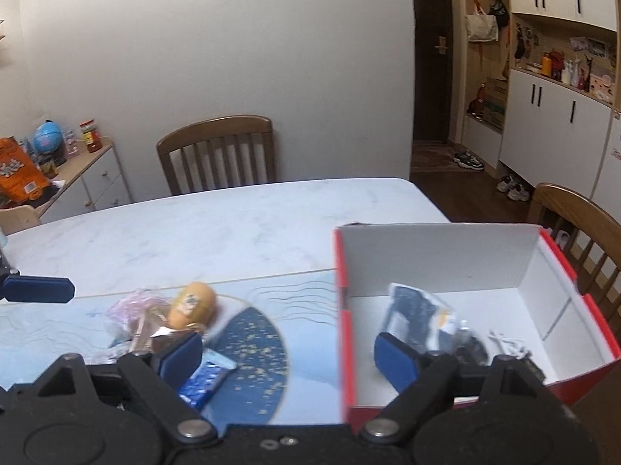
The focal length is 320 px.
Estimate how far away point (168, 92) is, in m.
1.055
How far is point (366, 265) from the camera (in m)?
0.373
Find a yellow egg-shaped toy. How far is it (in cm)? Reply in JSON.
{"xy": [193, 305], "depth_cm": 36.4}
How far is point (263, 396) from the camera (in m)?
0.314
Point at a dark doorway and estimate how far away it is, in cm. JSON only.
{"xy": [433, 31], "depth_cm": 210.6}
